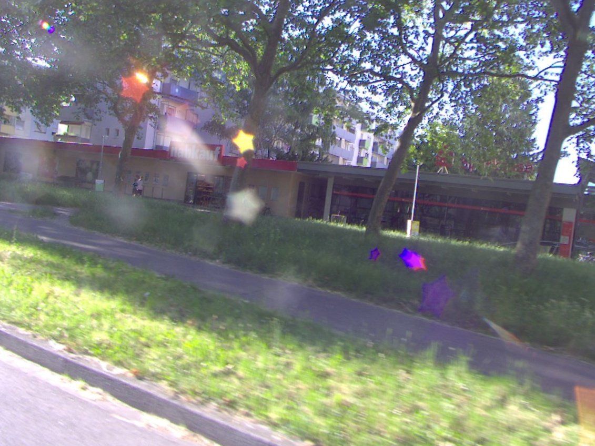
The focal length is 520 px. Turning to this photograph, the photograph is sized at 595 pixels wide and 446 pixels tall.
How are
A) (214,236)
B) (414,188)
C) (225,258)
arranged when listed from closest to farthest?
(225,258) < (214,236) < (414,188)

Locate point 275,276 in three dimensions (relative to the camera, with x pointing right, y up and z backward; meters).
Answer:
(-0.39, -0.92, -9.34)

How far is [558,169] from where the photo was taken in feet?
36.5

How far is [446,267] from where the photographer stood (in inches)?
422

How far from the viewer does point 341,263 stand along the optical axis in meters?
9.74

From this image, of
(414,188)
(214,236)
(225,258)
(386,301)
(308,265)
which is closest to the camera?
(386,301)

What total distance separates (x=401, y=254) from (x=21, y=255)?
762 cm

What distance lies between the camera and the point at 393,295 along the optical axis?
825 centimetres

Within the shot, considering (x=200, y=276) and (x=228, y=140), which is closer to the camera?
(x=200, y=276)

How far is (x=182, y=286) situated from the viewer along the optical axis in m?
7.16

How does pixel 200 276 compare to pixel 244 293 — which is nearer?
pixel 244 293

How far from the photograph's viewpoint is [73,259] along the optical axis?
8.05m

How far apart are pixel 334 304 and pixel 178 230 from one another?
20.2 feet

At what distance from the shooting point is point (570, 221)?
27.6 m

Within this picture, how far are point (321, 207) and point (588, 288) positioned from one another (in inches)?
1251

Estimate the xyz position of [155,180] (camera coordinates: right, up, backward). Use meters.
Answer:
(-11.55, 3.37, -42.50)

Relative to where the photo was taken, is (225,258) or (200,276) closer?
(200,276)

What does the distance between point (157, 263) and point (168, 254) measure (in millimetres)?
1442

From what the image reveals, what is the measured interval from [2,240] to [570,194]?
25.5 metres

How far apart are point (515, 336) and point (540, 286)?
2.54m

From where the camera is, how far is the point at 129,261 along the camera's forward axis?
9053 millimetres

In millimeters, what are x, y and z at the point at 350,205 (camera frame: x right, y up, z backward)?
(3465, 1086, -34011)

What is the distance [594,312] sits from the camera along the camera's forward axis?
7.17m
